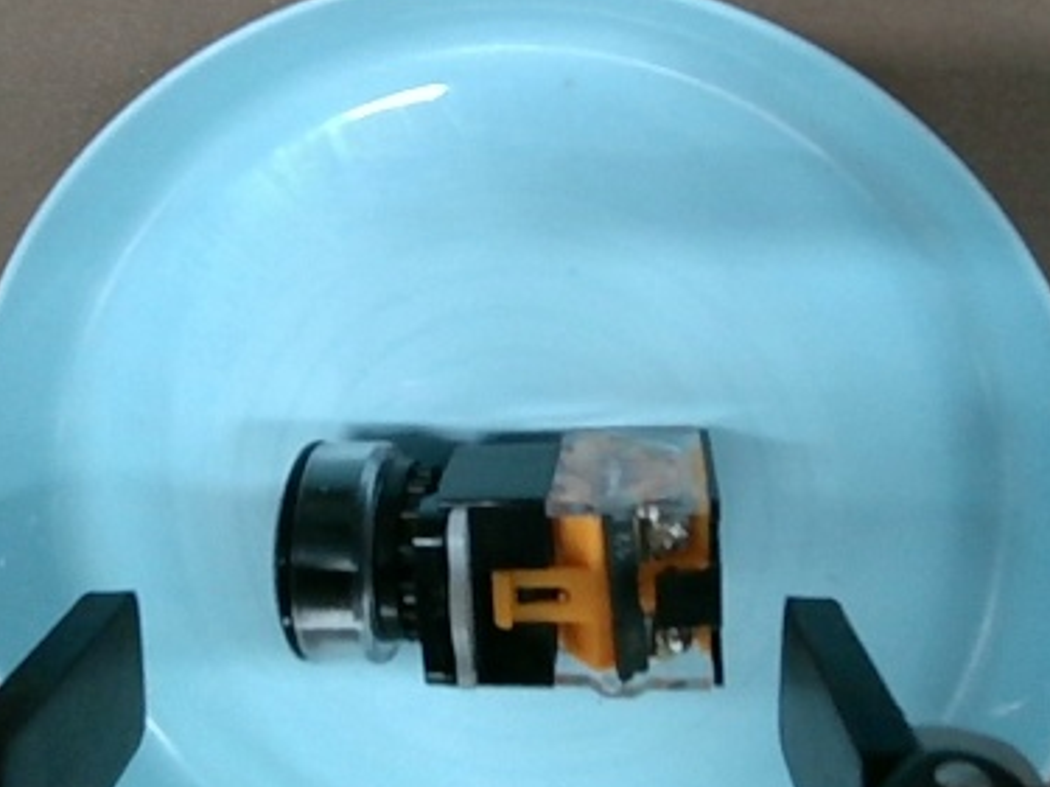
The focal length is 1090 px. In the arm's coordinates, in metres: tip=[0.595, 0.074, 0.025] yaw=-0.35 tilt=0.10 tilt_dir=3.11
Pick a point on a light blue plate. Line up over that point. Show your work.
Light blue plate: pixel (186, 264)
Spot straight below the gripper: (461, 657)
Gap right in the image ≈ -0.048 m
Gap up in the image ≈ 0.058 m
Image right, in the arm's axes = (cos(yaw), sin(yaw)) = (cos(-0.35), sin(-0.35)) = (0.939, -0.343)
Image up, in the arm's axes = (-sin(yaw), cos(yaw)) = (0.343, 0.939)
Move = gap right * image right + gap up * image up = -0.048 * (0.939, -0.343) + 0.058 * (0.343, 0.939) = (-0.025, 0.071) m
Goal = tip + move = (0.595, 0.074) + (-0.025, 0.071) = (0.570, 0.145) m
Length of the move = sqrt((-0.025)^2 + 0.071^2) = 0.075 m
Already lined up (within 0.02 m)? 0.075 >= 0.02, so no
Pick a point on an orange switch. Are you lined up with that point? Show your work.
Orange switch: pixel (508, 564)
Spot straight below the gripper: (461, 657)
Gap right in the image ≈ 0.009 m
Gap up in the image ≈ 0.017 m
Image right, in the arm's axes = (cos(yaw), sin(yaw)) = (cos(-0.35), sin(-0.35)) = (0.939, -0.343)
Image up, in the arm's axes = (-sin(yaw), cos(yaw)) = (0.343, 0.939)
Move = gap right * image right + gap up * image up = 0.009 * (0.939, -0.343) + 0.017 * (0.343, 0.939) = (0.014, 0.013) m
Goal = tip + move = (0.595, 0.074) + (0.014, 0.013) = (0.609, 0.087) m
Length of the move = sqrt(0.014^2 + 0.013^2) = 0.019 m
Lined up (within 0.02 m)? 0.019 < 0.02, so yes
